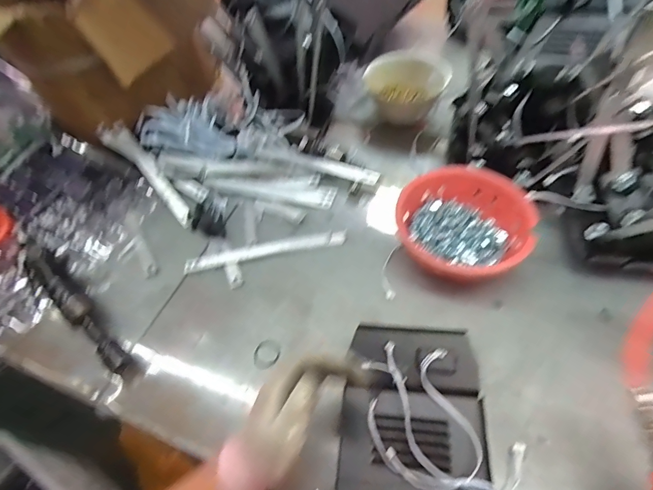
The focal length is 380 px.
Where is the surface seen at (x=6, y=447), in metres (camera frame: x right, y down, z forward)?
(-0.766, 0.484, 0.915)

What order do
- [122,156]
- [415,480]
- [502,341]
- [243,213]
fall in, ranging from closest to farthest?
[415,480] < [502,341] < [243,213] < [122,156]

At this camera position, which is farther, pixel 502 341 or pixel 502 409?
pixel 502 341

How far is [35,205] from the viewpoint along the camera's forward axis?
0.661 meters

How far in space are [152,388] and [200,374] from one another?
6.0cm

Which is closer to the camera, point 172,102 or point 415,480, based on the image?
point 415,480

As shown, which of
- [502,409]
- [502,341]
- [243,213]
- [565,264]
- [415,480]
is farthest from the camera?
[243,213]

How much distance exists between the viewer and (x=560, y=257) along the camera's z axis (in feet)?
1.768

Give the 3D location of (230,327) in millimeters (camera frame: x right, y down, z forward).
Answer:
(-131, 112, 522)

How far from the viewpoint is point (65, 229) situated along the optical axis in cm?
64.0

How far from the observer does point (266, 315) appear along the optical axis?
20.49 inches

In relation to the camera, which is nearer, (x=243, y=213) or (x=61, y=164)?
(x=243, y=213)

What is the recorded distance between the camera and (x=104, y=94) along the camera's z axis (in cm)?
73.7

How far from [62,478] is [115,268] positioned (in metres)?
0.724

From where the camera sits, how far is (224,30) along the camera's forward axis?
70.3 centimetres

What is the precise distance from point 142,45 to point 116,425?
930 millimetres

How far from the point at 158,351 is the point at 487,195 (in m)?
0.505

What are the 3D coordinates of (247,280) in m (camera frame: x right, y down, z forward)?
(-0.117, 0.052, 0.561)

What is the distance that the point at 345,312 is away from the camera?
20.19 inches

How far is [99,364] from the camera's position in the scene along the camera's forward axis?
0.481 metres

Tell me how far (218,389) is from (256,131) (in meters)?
0.441

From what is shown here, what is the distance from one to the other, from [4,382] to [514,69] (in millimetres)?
1477

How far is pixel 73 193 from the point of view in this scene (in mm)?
685
